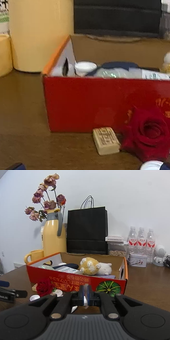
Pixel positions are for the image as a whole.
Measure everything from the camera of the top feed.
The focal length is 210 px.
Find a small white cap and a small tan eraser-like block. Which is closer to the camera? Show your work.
Small white cap: at (84, 66), depth ~ 39.0 cm
Small tan eraser-like block: at (106, 141), depth ~ 21.2 cm
Depths: 21.2 < 39.0
Answer: small tan eraser-like block
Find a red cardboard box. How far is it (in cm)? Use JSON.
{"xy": [108, 108], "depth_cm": 22.0}
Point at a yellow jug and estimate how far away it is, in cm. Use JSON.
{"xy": [41, 18], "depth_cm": 35.9}
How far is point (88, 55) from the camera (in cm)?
41.7
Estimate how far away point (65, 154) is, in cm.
21.3
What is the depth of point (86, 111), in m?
0.223
